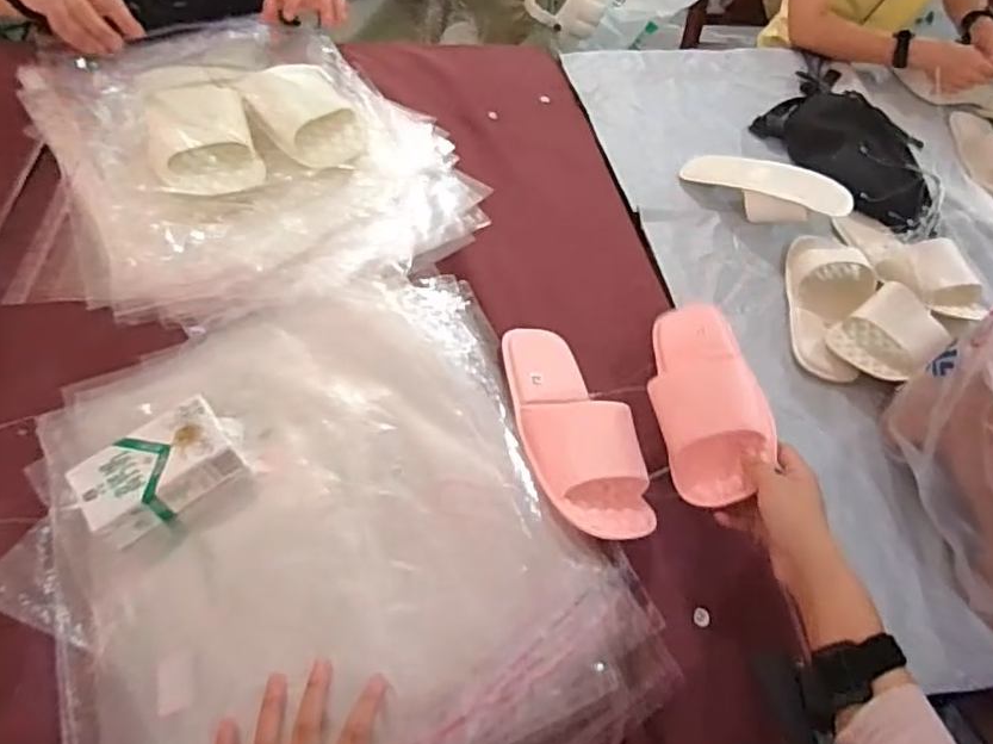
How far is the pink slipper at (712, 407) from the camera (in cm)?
66.4
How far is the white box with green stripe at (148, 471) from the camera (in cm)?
56.2
